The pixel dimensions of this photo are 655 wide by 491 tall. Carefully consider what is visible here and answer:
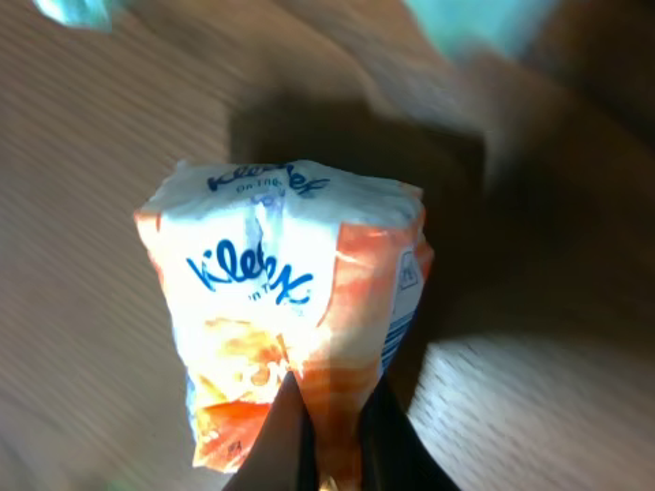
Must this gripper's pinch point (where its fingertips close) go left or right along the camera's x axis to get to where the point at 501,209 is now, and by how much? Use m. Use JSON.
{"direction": "right", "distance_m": 0.032}

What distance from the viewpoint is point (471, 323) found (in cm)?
9.2

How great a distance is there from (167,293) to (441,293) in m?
0.06

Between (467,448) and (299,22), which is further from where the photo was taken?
(467,448)

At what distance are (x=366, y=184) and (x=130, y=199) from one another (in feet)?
0.24

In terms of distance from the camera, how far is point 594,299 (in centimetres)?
8.0

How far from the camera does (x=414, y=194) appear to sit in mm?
78

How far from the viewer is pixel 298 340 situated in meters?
0.07

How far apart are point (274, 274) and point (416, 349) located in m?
0.04

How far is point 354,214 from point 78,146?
3.68 inches

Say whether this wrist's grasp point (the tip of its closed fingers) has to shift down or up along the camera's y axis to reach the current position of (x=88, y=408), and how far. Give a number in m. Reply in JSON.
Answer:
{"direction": "down", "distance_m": 0.030}

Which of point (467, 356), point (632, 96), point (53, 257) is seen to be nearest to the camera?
point (632, 96)

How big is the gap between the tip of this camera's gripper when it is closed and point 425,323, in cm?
2.8

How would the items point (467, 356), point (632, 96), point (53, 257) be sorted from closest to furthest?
point (632, 96), point (467, 356), point (53, 257)

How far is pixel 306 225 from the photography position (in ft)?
0.22

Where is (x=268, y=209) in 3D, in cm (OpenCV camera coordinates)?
(-0.9, -0.6, 7.1)

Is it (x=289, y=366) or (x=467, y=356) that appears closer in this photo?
(x=289, y=366)

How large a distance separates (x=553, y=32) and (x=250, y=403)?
8.5 cm

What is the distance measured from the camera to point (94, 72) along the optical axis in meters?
0.11

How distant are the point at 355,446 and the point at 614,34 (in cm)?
7.8

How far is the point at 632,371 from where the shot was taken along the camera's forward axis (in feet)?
0.27

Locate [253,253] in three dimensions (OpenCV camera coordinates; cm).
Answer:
(-1.2, 0.1, 7.2)

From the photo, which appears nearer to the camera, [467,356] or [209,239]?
[209,239]

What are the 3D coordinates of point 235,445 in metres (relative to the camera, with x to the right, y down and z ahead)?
(-0.019, 0.042, 0.092)

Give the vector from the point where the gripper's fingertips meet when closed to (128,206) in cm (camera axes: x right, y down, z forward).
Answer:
(-5.4, -4.5, 2.7)

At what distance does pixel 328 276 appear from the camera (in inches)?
2.67

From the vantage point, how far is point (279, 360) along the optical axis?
8.3 centimetres
